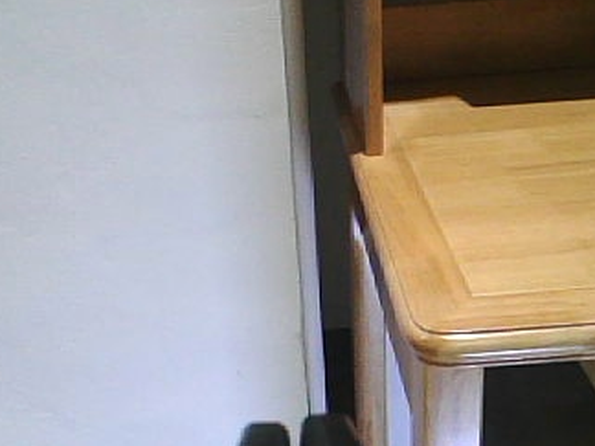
(1) how far between pixel (x=382, y=265) and pixel (x=37, y=309)
Report lengths in inches.
Solution: ~14.5 in.
(2) please estimate depth for pixel (x=259, y=166)
Report lengths in inches.
Solution: ~31.2 in.
(3) distance camera pixel (x=89, y=202)
Report lengths in inches.
Solution: ~31.5 in.
(4) What distance separates pixel (x=37, y=309) from the camera? Report lengths in inches.
Solution: ~33.2 in.
(5) Pixel (x=243, y=33) is how far from the camera? Report lengths in inches.
Solution: ~29.2 in.
(6) How far from pixel (x=89, y=202) is pixel (x=243, y=33)? Report lengths in inches.
Solution: ~8.0 in.
(7) I want to know how far pixel (x=382, y=265) is from the camera. Report lengths in inches.
Solution: ~24.9 in.
(8) Guess how far pixel (x=553, y=149) is from the lens. Report lengths in inches.
Solution: ~30.7 in.
